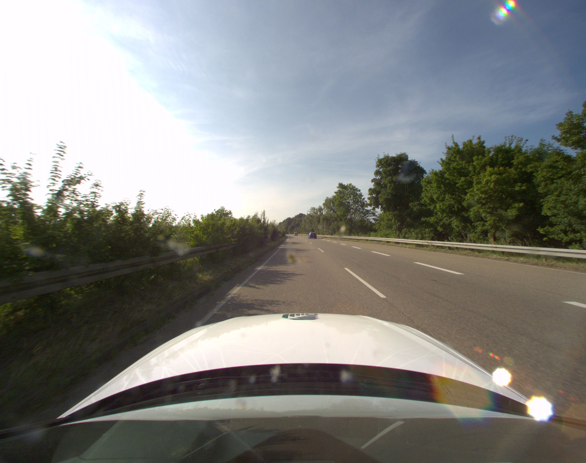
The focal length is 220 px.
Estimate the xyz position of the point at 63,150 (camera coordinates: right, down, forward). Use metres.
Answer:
(-3.64, -1.22, 3.42)

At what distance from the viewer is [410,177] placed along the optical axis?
24871 mm

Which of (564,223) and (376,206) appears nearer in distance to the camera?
(564,223)

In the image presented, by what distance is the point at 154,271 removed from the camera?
515 centimetres

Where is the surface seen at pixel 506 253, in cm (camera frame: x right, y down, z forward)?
(1097, 121, 1152)

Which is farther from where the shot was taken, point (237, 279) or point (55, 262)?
point (237, 279)

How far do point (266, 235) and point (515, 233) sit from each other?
17.7 m

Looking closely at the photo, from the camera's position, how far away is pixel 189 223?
7.29 m

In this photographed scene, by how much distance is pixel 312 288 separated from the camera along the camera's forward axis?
6.04 meters

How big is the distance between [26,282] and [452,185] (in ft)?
74.1

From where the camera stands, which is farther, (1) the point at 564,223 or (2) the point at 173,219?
(1) the point at 564,223

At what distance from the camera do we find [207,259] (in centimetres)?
828

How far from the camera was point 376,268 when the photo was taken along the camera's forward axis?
9.12m

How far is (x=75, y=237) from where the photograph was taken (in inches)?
126

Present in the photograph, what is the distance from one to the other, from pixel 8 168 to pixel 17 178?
0.31m

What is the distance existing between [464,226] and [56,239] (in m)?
22.6

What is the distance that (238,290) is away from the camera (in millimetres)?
5958

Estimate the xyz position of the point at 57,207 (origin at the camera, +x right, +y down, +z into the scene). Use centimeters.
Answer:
(-364, -34, 333)

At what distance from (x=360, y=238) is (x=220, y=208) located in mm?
49678

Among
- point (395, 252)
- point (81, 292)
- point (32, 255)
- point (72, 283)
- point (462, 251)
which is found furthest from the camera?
point (395, 252)

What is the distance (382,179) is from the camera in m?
27.2

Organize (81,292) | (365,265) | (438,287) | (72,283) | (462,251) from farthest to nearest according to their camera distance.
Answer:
(462,251) → (365,265) → (438,287) → (81,292) → (72,283)

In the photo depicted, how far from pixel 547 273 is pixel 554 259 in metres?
3.09
